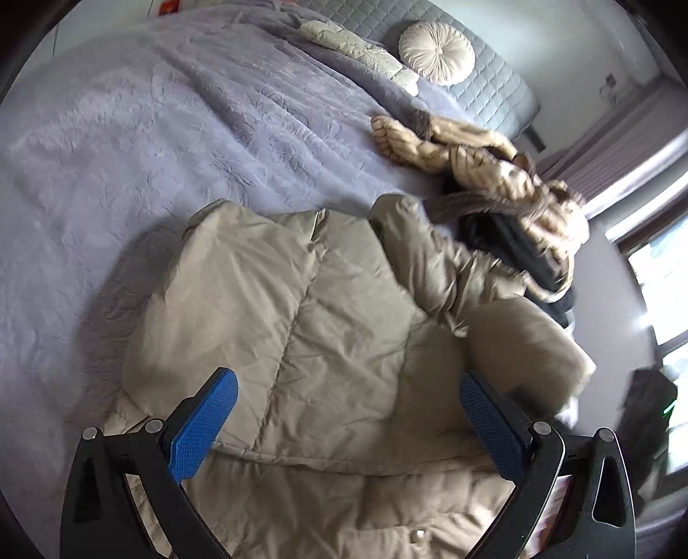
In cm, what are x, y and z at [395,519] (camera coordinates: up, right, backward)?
(-19.2, 4.2, -16.2)

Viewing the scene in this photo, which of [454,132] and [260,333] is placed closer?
[260,333]

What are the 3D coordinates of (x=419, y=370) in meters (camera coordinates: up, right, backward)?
(-0.066, 0.062, -0.215)

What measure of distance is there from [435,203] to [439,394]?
338 millimetres

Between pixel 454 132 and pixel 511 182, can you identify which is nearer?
pixel 511 182

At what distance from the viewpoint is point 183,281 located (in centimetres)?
14.1

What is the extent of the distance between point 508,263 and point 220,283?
0.467 m

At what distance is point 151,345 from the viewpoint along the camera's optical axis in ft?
0.382

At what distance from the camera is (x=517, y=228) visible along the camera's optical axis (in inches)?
16.46

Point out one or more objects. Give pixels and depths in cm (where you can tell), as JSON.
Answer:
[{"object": "round cushion", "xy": [437, 52]}, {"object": "striped tan garment", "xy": [486, 159], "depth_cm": 40.5}, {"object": "grey headboard", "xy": [486, 86], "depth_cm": 94.4}, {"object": "large beige puffer jacket", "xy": [301, 336], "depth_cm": 18.2}, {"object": "window", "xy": [662, 293]}, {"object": "lavender bed", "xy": [151, 142], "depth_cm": 21.6}]

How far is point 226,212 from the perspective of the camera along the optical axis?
183 millimetres

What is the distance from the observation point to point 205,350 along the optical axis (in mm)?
137

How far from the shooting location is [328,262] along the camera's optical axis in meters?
0.217

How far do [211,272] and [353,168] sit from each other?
304 millimetres

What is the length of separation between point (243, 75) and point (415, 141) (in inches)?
14.80

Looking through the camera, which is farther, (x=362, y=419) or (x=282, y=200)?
(x=282, y=200)

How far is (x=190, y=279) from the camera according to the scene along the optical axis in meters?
0.144

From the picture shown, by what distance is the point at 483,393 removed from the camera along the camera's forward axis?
84mm
